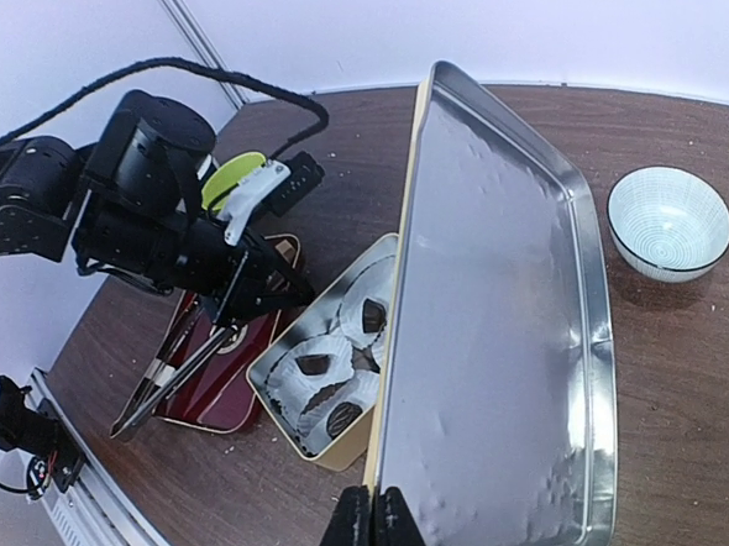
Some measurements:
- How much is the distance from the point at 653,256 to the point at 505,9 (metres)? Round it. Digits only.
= 0.39
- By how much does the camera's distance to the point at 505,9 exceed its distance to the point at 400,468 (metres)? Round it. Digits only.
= 0.38
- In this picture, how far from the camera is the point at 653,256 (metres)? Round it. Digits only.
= 0.31
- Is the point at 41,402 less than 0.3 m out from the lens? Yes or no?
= No.
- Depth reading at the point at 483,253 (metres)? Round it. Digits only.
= 0.14
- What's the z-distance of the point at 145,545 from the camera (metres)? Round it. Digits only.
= 0.33
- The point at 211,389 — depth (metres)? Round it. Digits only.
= 0.42
